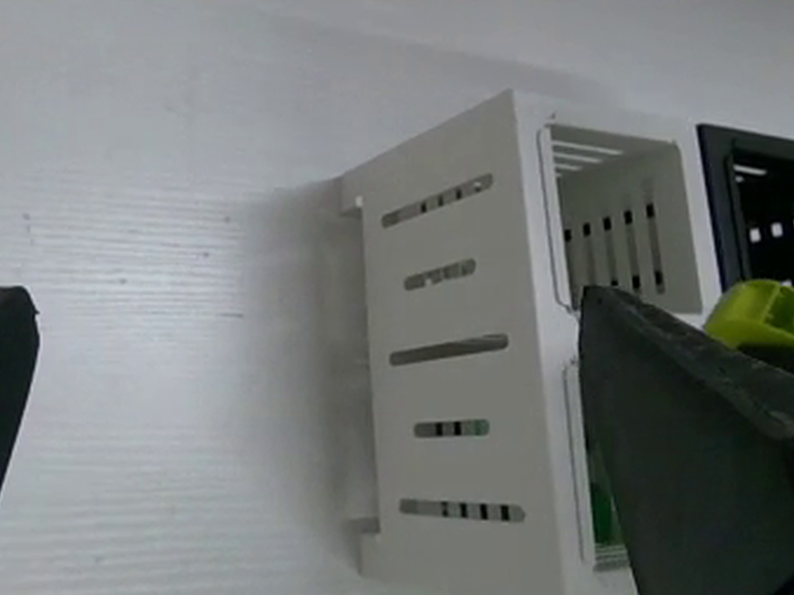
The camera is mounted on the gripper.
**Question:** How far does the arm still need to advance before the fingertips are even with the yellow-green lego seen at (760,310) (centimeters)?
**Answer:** around 7.8 centimeters

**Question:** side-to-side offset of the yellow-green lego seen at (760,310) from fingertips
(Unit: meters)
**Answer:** right by 0.144 meters

